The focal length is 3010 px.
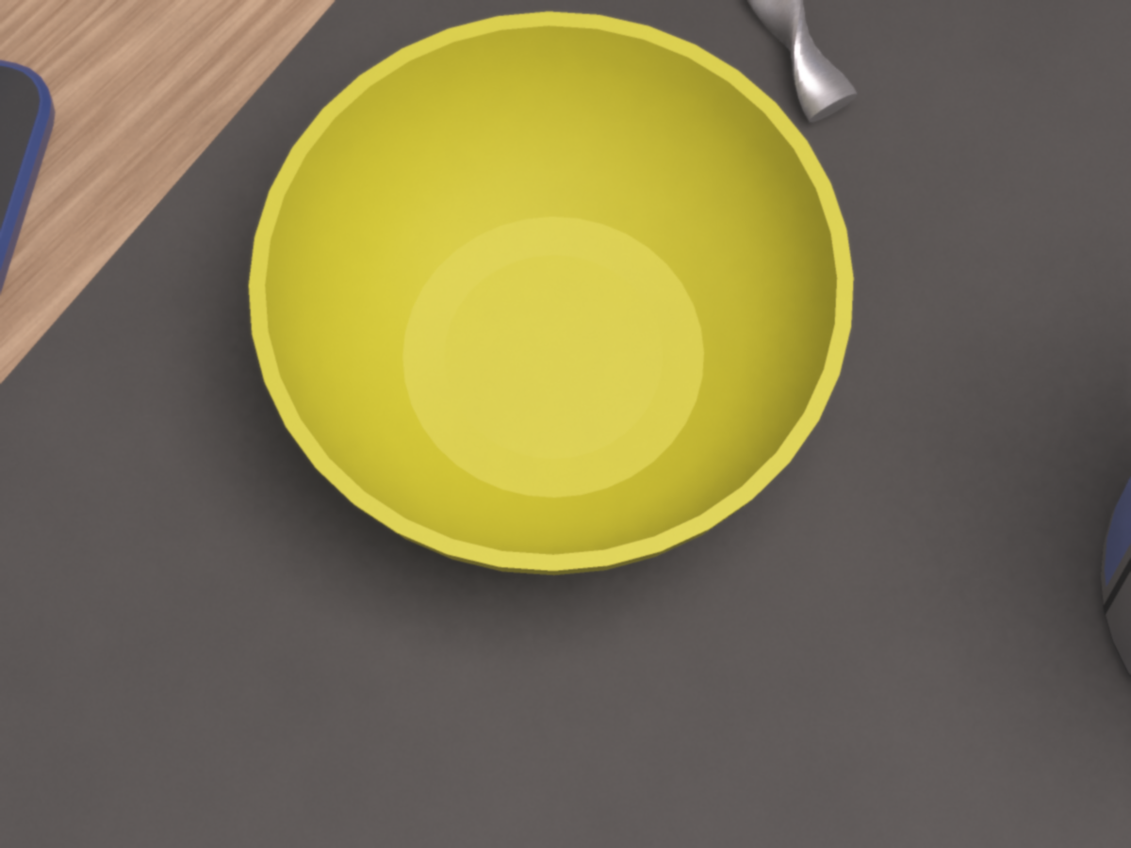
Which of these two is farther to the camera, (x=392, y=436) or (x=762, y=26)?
(x=762, y=26)

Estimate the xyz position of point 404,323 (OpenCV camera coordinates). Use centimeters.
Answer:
(-3.2, -2.0, 59.8)

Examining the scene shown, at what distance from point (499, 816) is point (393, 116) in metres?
0.137

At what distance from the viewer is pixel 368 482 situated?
0.564 m

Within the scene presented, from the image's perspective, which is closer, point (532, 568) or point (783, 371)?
point (532, 568)

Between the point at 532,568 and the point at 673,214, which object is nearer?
the point at 532,568

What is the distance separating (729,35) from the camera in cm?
62.4

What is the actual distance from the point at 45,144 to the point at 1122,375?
223 mm

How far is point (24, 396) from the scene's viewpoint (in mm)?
598

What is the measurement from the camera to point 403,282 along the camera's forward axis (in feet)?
1.962

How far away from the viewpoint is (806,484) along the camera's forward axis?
59.1 centimetres

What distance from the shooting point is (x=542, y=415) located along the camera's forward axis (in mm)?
592

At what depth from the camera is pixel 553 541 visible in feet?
1.869

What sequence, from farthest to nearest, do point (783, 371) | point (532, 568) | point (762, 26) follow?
point (762, 26)
point (783, 371)
point (532, 568)

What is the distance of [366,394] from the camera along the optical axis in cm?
58.6

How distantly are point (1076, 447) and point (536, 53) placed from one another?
13.1cm

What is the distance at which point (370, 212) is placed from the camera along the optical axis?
59.2 cm

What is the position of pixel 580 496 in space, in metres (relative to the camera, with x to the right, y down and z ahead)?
(0.003, 0.014, 0.585)

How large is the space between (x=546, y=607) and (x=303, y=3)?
14.1 cm

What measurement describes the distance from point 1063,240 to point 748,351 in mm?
72

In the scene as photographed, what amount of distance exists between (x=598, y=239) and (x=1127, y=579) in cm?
12.8

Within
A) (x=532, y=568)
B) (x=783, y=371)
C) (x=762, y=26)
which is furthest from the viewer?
(x=762, y=26)

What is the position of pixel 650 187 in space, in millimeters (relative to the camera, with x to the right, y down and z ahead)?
(17, -47, 600)
